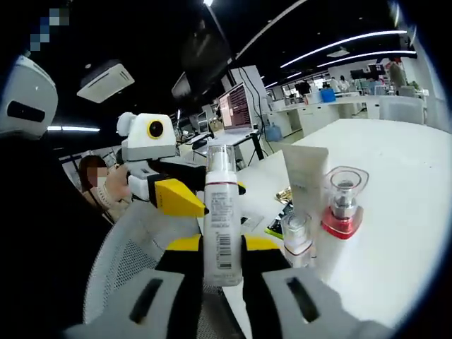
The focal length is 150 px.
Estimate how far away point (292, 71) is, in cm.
436.0
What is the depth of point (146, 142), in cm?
17.3
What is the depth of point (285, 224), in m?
0.135
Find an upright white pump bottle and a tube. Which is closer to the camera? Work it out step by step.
Upright white pump bottle: at (221, 219), depth ≈ 10.5 cm
Tube: at (306, 176), depth ≈ 12.7 cm
Comparison: 10.5 < 12.7
Closer to the camera: upright white pump bottle
